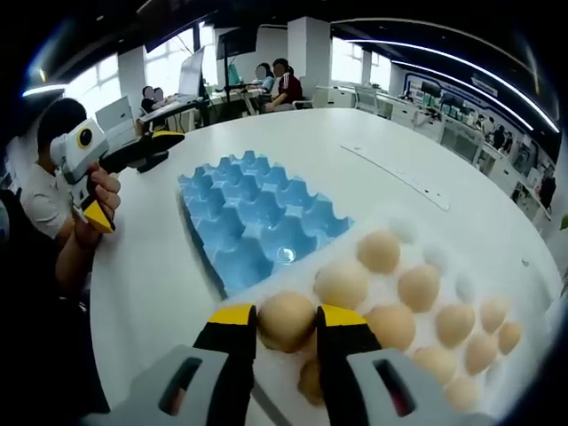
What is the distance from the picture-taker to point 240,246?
0.174m

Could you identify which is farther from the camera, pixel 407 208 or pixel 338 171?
pixel 338 171

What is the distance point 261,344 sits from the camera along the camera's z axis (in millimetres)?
105

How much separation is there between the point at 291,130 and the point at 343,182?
308mm

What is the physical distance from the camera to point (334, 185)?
0.993ft

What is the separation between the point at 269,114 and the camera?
0.717m

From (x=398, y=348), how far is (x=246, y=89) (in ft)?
7.888

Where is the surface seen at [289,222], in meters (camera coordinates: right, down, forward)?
(0.003, 0.002, 0.193)

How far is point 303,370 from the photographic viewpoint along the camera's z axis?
91 millimetres

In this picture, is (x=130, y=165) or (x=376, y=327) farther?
(x=130, y=165)

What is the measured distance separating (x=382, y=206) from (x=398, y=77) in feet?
23.363

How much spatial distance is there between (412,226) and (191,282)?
25.9cm

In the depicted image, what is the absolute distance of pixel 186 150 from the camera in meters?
0.453

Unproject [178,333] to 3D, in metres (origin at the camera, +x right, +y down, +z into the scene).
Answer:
(-0.101, 0.106, 0.130)

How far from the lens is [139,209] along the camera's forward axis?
26.4 centimetres

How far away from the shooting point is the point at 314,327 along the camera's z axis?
0.107 metres

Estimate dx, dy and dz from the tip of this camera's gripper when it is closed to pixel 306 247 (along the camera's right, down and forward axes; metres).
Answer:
(0.008, -0.029, 0.055)

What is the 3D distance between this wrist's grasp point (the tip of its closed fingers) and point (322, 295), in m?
0.015

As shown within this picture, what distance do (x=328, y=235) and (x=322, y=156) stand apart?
0.239 meters

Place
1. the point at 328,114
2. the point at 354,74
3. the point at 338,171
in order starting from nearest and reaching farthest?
the point at 338,171
the point at 328,114
the point at 354,74

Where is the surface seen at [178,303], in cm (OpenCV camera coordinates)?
(-10.9, 8.4, 15.3)

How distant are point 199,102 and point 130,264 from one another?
2.316ft

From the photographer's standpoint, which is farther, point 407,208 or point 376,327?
point 407,208

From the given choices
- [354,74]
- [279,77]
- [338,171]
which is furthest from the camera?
[354,74]

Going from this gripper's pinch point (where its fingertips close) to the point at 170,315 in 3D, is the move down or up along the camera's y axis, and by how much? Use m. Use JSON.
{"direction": "down", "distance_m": 0.040}

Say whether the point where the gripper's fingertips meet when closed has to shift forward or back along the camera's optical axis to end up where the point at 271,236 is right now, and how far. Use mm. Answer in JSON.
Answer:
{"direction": "forward", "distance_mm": 60}

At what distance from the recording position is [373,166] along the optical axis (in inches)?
14.22
